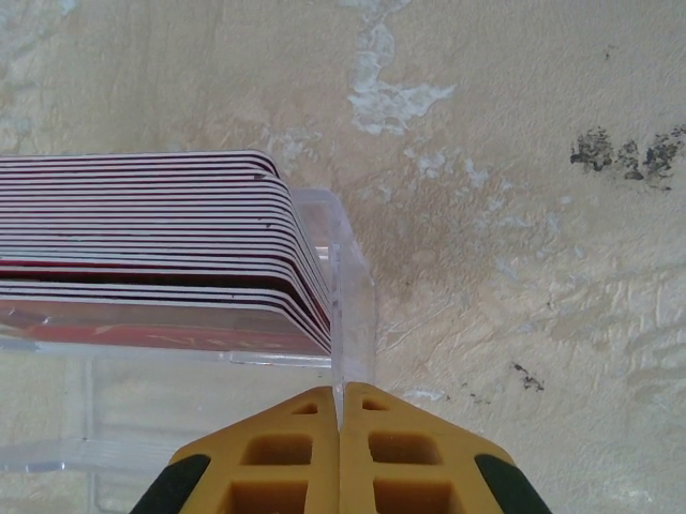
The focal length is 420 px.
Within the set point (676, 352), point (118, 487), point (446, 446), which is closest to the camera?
point (446, 446)

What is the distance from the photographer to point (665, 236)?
0.12 m

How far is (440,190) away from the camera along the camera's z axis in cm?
13.4

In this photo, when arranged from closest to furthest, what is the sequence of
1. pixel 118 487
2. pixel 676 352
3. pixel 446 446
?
pixel 446 446
pixel 676 352
pixel 118 487

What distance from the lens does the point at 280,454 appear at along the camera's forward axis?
0.241ft

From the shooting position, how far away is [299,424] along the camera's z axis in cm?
7.4

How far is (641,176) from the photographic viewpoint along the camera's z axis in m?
0.12

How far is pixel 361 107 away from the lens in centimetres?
13.7

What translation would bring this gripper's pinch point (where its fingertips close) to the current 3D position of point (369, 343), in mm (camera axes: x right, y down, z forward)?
(9, -4, 47)

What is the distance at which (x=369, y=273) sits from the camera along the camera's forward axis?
13.9 cm

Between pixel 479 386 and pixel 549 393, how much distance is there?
0.02 meters

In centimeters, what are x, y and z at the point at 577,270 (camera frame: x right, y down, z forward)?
(7.3, 0.5, 12.9)

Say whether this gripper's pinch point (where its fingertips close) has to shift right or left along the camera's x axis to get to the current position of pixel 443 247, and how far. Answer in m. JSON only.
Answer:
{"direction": "right", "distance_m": 0.032}

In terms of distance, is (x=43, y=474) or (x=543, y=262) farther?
(x=43, y=474)

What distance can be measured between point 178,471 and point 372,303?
3.48 inches

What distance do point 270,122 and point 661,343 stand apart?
14.1 cm

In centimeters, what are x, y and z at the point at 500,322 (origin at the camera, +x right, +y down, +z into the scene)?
(5.1, 2.2, 13.4)

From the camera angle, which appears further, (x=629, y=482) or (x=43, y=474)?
(x=43, y=474)

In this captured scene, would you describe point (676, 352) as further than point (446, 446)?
Yes

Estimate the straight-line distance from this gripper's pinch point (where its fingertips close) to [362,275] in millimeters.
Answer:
53

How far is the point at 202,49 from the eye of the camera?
0.14m

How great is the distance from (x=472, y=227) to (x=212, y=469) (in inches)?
4.03

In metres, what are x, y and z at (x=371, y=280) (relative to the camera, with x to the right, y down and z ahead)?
(0.010, 0.008, 0.139)

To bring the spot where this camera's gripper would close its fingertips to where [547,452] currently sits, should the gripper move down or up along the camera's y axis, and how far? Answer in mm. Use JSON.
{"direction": "down", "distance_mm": 29}

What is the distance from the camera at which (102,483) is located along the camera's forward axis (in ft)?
0.53

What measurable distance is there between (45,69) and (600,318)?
0.692 feet

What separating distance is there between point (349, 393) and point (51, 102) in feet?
0.51
